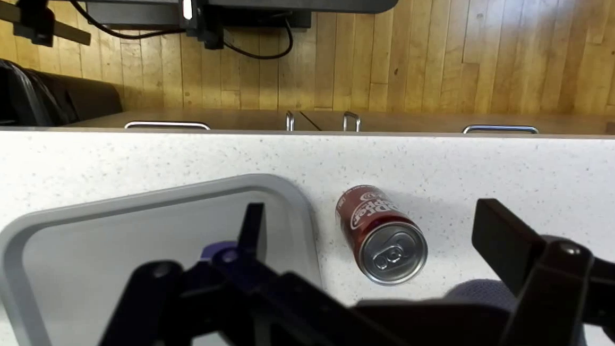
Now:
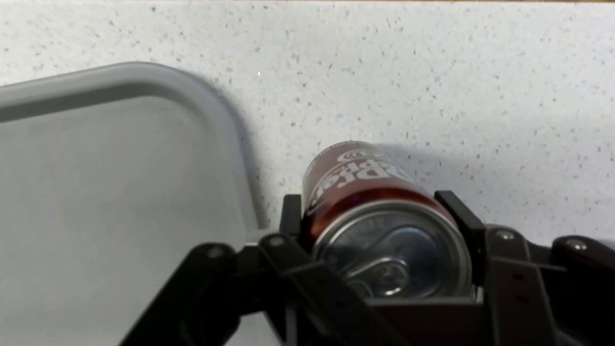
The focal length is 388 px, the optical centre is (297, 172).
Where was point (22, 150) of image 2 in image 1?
[169, 223]
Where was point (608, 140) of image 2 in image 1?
[526, 213]
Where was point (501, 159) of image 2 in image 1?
[464, 225]
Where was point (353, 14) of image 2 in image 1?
[378, 144]
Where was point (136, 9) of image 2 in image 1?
[251, 141]
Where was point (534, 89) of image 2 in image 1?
[482, 184]
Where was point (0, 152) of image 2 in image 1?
[155, 224]
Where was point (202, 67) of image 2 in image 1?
[287, 173]
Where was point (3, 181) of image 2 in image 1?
[154, 243]
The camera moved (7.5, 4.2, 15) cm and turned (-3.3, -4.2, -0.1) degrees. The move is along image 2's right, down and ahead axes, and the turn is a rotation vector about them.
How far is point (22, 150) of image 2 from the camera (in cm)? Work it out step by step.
Same point in image 1: (169, 223)
Lens distortion: small
Corrected for the turn = (169, 223) rotated by (3.3, 4.2, 0.1) degrees = (200, 199)
Disparity in x = 200 - 22 = 178 px
Pixels from centre = 200 - 297 = -97 px
Depth = (focal length * move right - pixels from centre * move ahead) / disparity = (388 * 7.5 - (-97) * 15) / 178 = (2910 - (-1455)) / 178 = 4365 / 178 = 24.5 cm
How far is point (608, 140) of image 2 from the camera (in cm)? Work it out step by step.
Same point in image 1: (526, 213)
Lens distortion: small
Corrected for the turn = (526, 213) rotated by (3.3, 4.2, 0.1) degrees = (565, 192)
Disparity in y = 192 - 140 = 52 px
Pixels from centre = 192 - 172 = 20 px
Depth = (focal length * move down - pixels from centre * move ahead) / disparity = (388 * 4.2 - 20 * 15) / 52 = (1629.6 - 300) / 52 = 1329.6 / 52 = 25.6 cm
